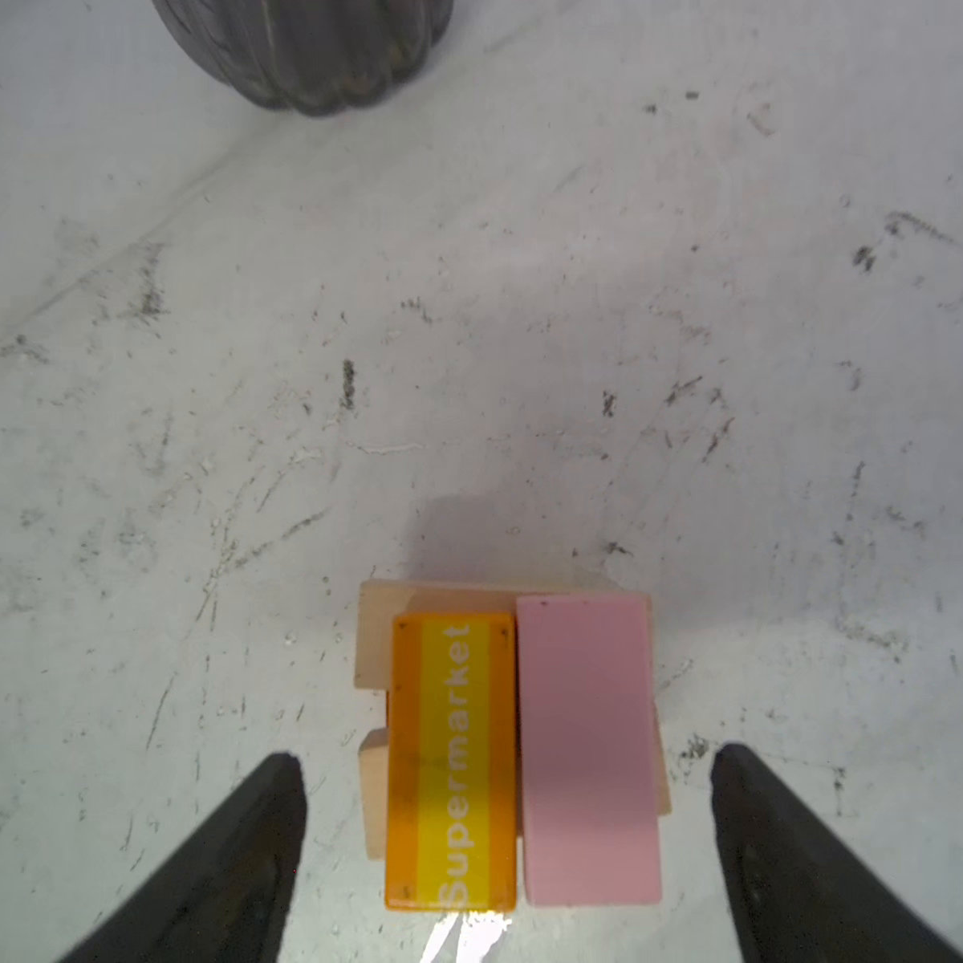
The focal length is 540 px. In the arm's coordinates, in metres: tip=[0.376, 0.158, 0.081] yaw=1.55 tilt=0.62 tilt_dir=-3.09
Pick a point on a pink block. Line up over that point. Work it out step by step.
Pink block: at (588, 742)
Spot straight below the gripper: (502, 722)
Gap right in the image ~ 0.019 m
Gap up in the image ~ -0.004 m
Image right, in the arm's axes = (cos(yaw), sin(yaw)) = (cos(1.55), sin(1.55)) = (0.021, 1.000)
Image up, in the arm's axes = (-sin(yaw), cos(yaw)) = (-1.000, 0.021)
Move = gap right * image right + gap up * image up = 0.019 * (0.021, 1.000) + (-0.004) * (-1.000, 0.021) = (0.004, 0.019) m
New position = tip + move = (0.376, 0.158) + (0.004, 0.019) = (0.380, 0.177) m
Length of the move = sqrt(0.004**2 + 0.019**2) = 0.019 m
Lined up before the move (within 0.02 m)? 0.019 < 0.02, so yes
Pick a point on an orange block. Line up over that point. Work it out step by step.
Orange block: at (450, 764)
Spot straight below the gripper: (502, 722)
Gap right in the image ~ -0.012 m
Gap up in the image ~ -0.008 m
Image right, in the arm's axes = (cos(yaw), sin(yaw)) = (cos(1.55), sin(1.55)) = (0.021, 1.000)
Image up, in the arm's axes = (-sin(yaw), cos(yaw)) = (-1.000, 0.021)
Move = gap right * image right + gap up * image up = -0.012 * (0.021, 1.000) + (-0.008) * (-1.000, 0.021) = (0.008, -0.012) m
New position = tip + move = (0.376, 0.158) + (0.008, -0.012) = (0.384, 0.146) m
Length of the move = sqrt(0.008**2 + (-0.012)**2) = 0.014 m
Lined up before the move (within 0.02 m)? 0.014 < 0.02, so yes
